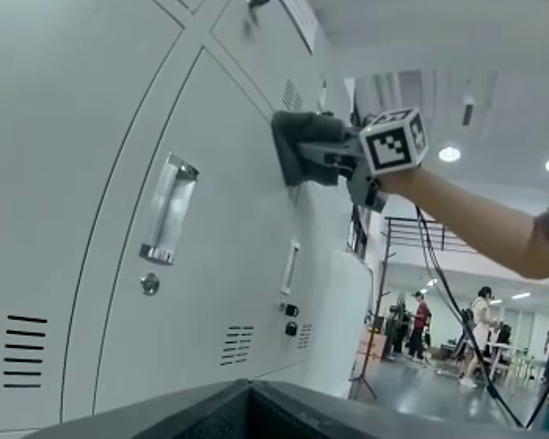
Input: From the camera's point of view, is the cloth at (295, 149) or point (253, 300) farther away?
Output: The cloth at (295, 149) is deeper.
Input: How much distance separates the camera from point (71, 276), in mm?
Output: About 139 millimeters from the camera.
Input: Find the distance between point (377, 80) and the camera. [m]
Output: Somewhere near 4.17 meters.
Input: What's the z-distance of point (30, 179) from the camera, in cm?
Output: It's roughly 12 centimeters from the lens.
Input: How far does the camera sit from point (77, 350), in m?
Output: Roughly 0.13 meters from the viewpoint.
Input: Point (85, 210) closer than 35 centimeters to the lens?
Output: Yes.
